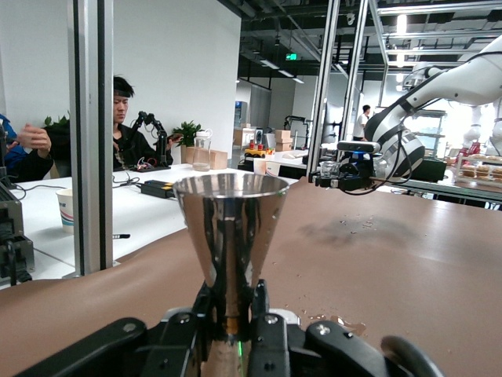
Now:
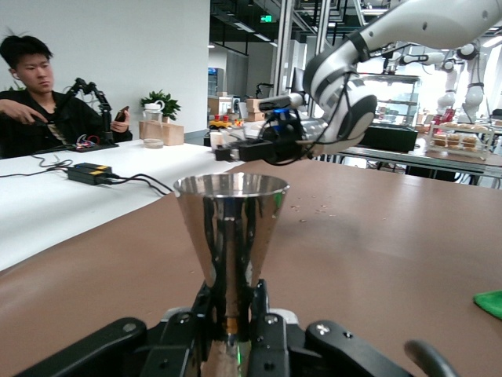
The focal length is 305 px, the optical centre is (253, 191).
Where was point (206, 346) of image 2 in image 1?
on the gripper
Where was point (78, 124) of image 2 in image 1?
[137, 148]
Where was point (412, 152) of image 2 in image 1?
[442, 182]
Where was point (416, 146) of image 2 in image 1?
[445, 176]
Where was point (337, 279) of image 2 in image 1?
[395, 275]
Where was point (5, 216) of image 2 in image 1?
hidden
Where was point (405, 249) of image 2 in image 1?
[450, 257]
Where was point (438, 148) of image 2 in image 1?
[467, 178]
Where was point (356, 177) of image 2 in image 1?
[393, 201]
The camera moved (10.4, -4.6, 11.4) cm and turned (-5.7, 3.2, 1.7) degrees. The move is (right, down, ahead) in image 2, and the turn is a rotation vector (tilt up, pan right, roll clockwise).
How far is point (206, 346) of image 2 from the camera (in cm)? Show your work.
In image 1: it moves with the camera, so can't triangulate
Depth by eye ≈ 12.9 cm
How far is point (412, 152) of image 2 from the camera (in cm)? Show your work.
In image 1: (442, 182)
Lens distortion: small
With the camera's turn undone = (442, 182) rotated by (5.7, -3.2, -1.7) degrees = (420, 147)
Shift in x = 420 − 412 = 8 px, too small to triangulate
Depth by eye ≈ 181.8 cm
